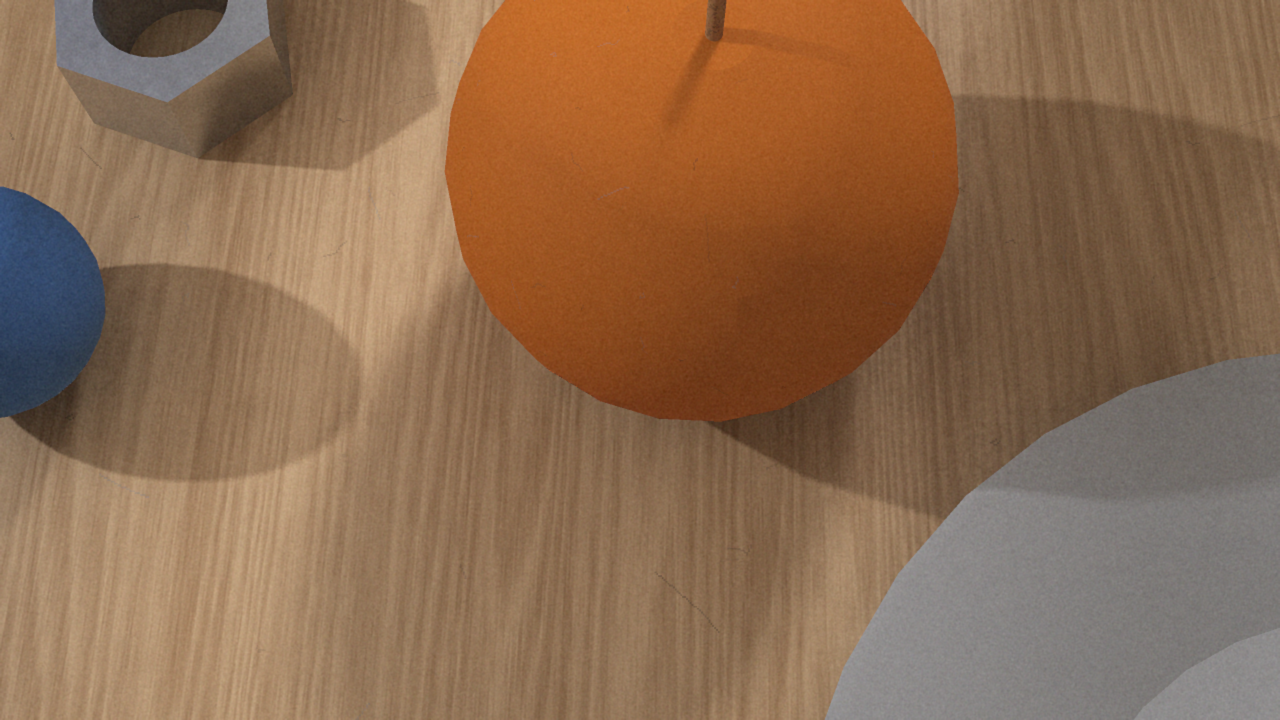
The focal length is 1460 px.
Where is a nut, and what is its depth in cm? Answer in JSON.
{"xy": [180, 85], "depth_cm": 26.3}
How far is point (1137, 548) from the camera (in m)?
0.24
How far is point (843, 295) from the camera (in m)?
0.21
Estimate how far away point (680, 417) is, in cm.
23.4
